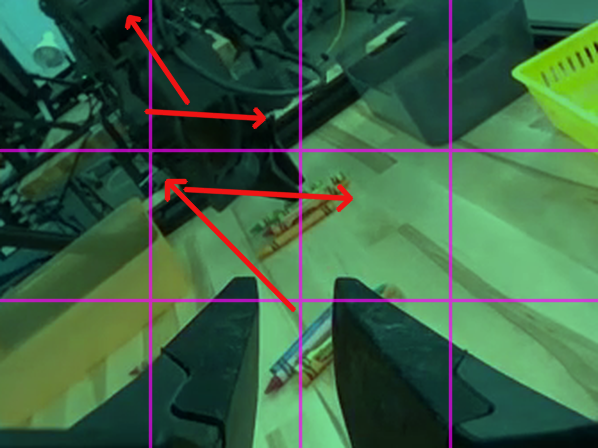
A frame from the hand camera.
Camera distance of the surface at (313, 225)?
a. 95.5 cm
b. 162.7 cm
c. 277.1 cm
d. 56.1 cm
d
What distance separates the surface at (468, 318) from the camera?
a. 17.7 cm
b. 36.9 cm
b
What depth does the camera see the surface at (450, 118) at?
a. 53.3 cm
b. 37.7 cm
a
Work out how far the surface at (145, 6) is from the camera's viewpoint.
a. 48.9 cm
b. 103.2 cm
a
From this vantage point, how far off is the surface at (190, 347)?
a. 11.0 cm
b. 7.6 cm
b
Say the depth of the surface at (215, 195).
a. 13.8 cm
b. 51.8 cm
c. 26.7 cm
b
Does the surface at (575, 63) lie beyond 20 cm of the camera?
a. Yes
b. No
a
